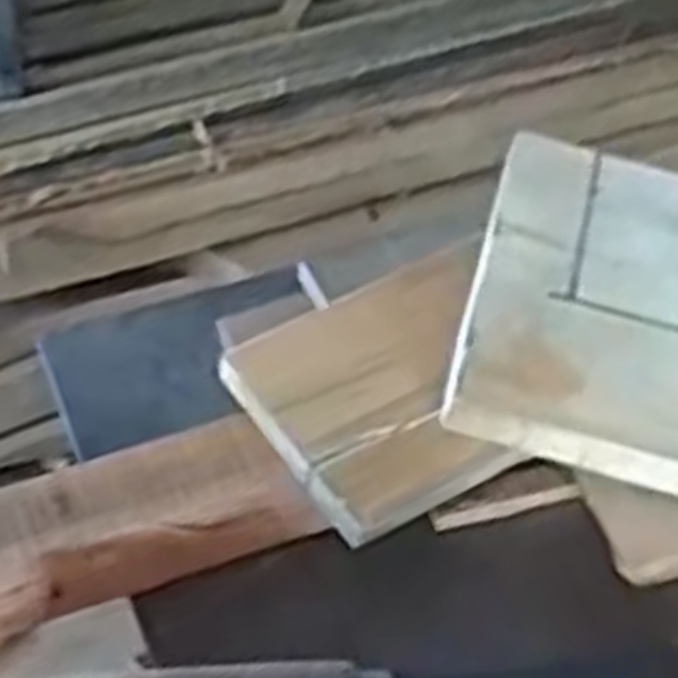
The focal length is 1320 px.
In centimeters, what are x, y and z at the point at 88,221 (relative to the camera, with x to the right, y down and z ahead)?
(-27.9, -13.1, 147.6)

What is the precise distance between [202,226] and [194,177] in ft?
0.184

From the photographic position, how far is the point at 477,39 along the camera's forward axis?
157.3 cm

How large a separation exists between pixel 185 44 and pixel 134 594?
1092mm

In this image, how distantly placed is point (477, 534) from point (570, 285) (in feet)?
0.364

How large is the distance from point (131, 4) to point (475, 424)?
111.6 centimetres

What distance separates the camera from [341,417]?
0.551 meters

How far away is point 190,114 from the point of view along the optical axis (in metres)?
1.505

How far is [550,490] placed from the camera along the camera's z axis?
1.868 feet

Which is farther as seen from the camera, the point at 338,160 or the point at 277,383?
the point at 338,160

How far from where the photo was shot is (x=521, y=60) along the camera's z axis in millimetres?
1576

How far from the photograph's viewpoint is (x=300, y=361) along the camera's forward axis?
567mm

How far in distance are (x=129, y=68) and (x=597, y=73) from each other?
549 millimetres

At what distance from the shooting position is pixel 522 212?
1.877 feet

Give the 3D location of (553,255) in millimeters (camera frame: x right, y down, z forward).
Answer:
(89, -34, 562)

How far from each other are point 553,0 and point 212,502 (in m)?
1.188

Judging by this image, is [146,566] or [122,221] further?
[122,221]

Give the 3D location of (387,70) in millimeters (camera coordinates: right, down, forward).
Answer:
(55, -309, 1563)

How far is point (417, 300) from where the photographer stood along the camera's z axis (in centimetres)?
58.9

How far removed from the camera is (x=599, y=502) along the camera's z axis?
1.787 feet

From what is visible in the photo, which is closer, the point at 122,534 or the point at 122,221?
the point at 122,534
